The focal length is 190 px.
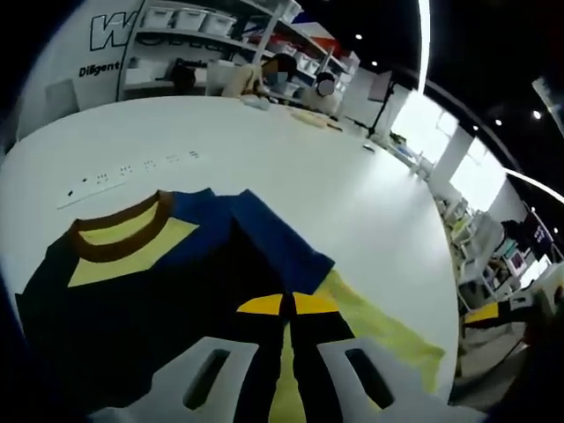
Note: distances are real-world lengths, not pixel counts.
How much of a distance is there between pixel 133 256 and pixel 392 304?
0.965ft

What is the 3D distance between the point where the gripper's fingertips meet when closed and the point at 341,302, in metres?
0.088

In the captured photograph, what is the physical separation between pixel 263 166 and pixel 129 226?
9.74 inches

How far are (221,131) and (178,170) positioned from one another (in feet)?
0.692

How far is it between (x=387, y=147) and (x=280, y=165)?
2833 mm

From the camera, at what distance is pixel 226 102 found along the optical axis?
2.285 feet

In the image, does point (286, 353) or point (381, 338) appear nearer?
point (286, 353)

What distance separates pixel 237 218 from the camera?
20.1cm

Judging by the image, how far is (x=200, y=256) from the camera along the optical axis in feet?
0.506

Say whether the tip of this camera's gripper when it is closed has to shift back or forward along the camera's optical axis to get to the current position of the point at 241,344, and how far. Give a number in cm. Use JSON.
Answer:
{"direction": "back", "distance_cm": 6.7}

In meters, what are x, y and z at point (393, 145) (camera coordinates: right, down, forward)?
(2.048, -1.255, 3.003)

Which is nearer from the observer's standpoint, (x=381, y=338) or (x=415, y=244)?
(x=381, y=338)

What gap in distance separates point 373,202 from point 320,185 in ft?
0.478

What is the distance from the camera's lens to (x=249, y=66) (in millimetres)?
1038

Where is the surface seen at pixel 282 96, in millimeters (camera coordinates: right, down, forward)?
(-62, -1808, 2551)

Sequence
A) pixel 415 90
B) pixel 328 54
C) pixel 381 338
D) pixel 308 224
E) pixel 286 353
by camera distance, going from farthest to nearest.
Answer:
pixel 415 90, pixel 328 54, pixel 308 224, pixel 381 338, pixel 286 353

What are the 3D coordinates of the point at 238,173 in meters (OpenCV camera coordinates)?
(-0.077, -0.061, 0.289)

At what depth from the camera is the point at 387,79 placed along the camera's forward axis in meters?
1.290

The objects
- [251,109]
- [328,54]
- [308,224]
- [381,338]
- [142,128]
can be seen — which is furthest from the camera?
[328,54]

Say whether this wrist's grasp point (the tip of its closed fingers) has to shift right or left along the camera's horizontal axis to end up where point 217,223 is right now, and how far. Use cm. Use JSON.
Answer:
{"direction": "left", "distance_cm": 7.0}

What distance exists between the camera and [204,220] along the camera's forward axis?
18.4 centimetres

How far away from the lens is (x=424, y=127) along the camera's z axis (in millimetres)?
3869

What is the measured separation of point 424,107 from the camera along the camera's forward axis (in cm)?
365.2

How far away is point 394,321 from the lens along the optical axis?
0.560ft

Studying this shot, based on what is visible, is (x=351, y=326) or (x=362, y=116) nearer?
(x=351, y=326)

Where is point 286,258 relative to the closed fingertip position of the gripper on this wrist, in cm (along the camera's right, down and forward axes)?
(0.3, -0.2, 6.3)

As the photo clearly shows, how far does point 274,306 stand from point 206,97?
0.921 m
